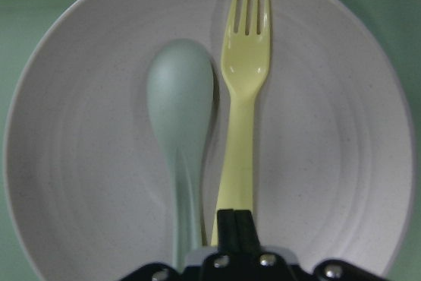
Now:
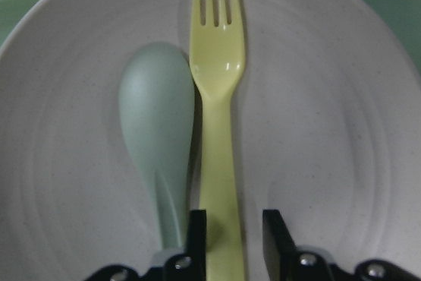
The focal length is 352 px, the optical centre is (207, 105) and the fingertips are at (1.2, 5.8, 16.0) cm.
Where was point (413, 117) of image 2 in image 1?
[394, 126]
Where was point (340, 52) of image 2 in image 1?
[341, 66]
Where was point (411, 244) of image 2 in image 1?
[381, 233]
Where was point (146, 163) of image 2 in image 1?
[168, 141]
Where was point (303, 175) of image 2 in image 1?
[297, 168]
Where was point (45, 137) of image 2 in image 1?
[75, 110]
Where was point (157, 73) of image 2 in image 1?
[183, 65]
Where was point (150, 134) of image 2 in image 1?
[172, 117]
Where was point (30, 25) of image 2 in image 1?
[76, 12]
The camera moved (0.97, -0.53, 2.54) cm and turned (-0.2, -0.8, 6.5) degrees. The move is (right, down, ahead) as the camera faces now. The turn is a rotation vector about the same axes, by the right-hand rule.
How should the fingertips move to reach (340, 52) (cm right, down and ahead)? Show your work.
Same point in image 1: (341, 66)
Lens distortion: small
With the camera's turn undone = (341, 66) rotated by (0.2, 0.8, -6.5) degrees = (341, 49)
Shift in y = 49 - 52 = -3 px, too small to triangulate
Estimated depth ≈ 15.4 cm
Right of the camera = (x - centre x) * depth / focal length = (340 - 207) * 15.4 / 352 = 5.8 cm
Down from the camera = (y - centre y) * depth / focal length = (52 - 105) * 15.4 / 352 = -2.3 cm
Offset = (right, down, depth) - fingertips = (5.8, -2.3, 15.4) - (1.2, 5.8, 16.0) = (4.6, -8.1, -0.6) cm
Between the fingers? no
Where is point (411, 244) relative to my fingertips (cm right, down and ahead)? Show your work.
Same point in image 1: (381, 233)
Lens distortion: small
With the camera's turn undone = (381, 233) rotated by (0.2, 0.8, -6.5) degrees = (400, 212)
Shift in y = 212 - 244 = -32 px
Pixels from centre = 212 - 105 = 107 px
Depth = (focal length * move down - pixels from centre * move ahead) / shift = (352 * (-0.53) - 107 * 2.54) / (-32) = (-186.56 - 271.78) / (-32) = -458.34 / (-32) = 14.3 cm
Right of the camera = (x - centre x) * depth / focal length = (411 - 207) * 14.3 / 352 = 8.3 cm
Down from the camera = (y - centre y) * depth / focal length = (244 - 105) * 14.3 / 352 = 5.6 cm
Offset = (right, down, depth) - fingertips = (8.3, 5.6, 14.3) - (1.2, 5.8, 16.0) = (7.1, -0.2, -1.7) cm
Between the fingers? no
